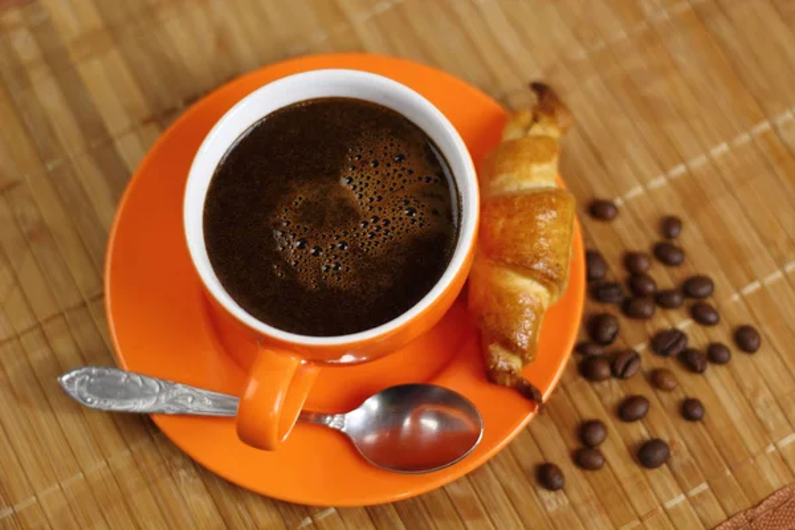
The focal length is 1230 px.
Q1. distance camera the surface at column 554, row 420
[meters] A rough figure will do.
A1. Maybe 0.41 meters.

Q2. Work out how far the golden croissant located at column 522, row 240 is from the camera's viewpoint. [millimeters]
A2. 371 millimeters from the camera.

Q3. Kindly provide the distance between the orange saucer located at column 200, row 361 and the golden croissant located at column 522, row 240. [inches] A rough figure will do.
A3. Best guess: 4 inches.

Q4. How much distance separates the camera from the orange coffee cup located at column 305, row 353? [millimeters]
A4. Depth: 333 millimeters.

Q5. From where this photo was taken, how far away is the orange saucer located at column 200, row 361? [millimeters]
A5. About 377 millimeters.

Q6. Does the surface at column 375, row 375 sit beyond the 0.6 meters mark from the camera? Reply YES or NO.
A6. NO.

